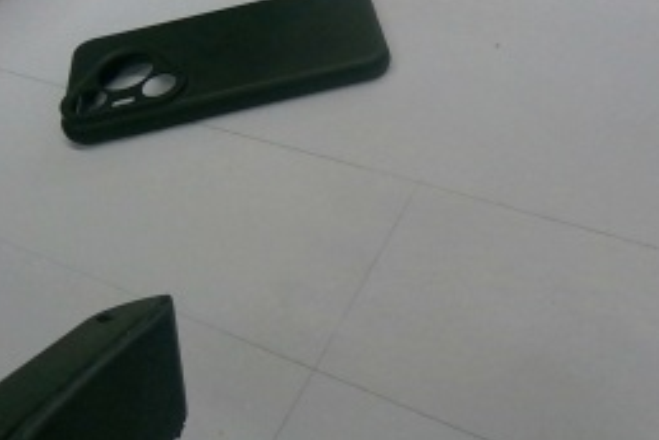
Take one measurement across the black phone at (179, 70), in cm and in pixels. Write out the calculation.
Real size ≈ 16.2 cm
Opposite edges: (63, 98), (378, 25)
Apparent size = √((378 - 63)² + (98 - 25)²) = 323 px
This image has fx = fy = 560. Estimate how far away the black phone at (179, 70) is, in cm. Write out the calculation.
Distance from the camera = focal length · real size / apparent size = 560 · 16.2 / 323 = 28.1 cm
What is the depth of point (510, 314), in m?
0.20
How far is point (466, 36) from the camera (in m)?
0.29
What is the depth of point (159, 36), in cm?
29.7
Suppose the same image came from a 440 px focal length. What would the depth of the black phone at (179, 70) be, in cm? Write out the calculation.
Distance from the camera = focal length · real size / apparent size = 440 · 16.2 / 323 = 22.1 cm
